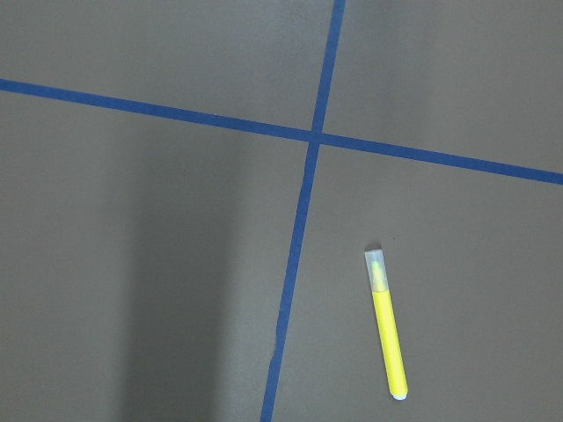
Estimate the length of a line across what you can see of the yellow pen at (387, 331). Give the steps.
True size ≈ 13.7 cm
Edges: (373, 251), (400, 399)
Size in the image = √((400 - 373)² + (399 - 251)²) = 150 px
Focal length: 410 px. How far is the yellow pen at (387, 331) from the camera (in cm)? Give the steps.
Depth = focal length · true size / size in the image = 410 · 13.7 / 150 = 37.4 cm
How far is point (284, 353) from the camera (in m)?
0.369
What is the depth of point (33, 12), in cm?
36.2
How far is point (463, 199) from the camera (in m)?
0.367
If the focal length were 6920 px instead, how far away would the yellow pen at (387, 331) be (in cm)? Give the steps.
Depth = focal length · true size / size in the image = 6920 · 13.7 / 150 = 632.0 cm
